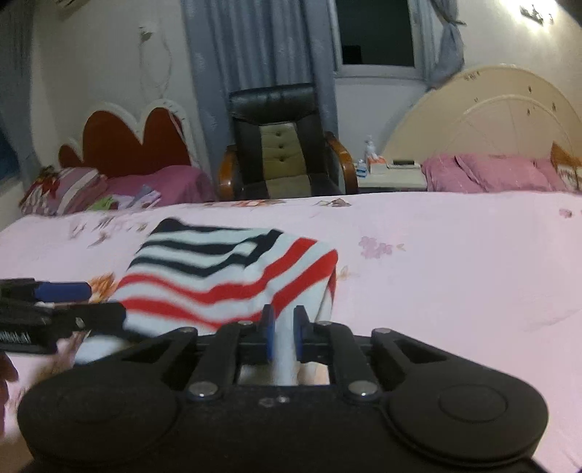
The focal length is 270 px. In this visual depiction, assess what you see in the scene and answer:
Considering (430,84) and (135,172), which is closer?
(430,84)

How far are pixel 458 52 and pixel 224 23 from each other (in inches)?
49.65

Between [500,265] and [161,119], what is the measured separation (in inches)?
69.49

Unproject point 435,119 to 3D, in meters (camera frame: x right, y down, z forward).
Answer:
(0.846, -0.719, 1.233)

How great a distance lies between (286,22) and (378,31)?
1.754 feet

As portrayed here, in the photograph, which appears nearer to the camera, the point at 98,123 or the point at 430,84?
the point at 430,84

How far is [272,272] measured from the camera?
0.673ft

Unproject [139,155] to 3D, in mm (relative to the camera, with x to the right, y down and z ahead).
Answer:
(-975, -611, 1561)

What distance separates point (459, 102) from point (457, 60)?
25.2 cm

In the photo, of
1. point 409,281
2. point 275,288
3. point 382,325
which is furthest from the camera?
point 409,281

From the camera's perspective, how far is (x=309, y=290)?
17.9 cm

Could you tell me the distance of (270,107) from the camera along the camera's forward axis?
1168mm

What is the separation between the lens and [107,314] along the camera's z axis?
180mm

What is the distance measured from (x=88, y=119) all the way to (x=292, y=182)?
162.2 centimetres

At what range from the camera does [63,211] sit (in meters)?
1.20

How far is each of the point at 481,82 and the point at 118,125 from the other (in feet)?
7.53

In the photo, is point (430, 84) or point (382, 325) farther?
point (430, 84)

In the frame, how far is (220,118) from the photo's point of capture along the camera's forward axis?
1365mm

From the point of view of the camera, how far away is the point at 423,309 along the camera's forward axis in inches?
8.80

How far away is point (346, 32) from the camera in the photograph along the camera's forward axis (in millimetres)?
1131

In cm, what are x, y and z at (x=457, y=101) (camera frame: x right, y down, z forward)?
(97.1, -81.6, 113.2)

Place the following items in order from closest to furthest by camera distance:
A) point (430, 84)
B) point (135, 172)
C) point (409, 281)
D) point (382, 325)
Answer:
point (382, 325), point (409, 281), point (430, 84), point (135, 172)

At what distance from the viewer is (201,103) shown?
1310 mm
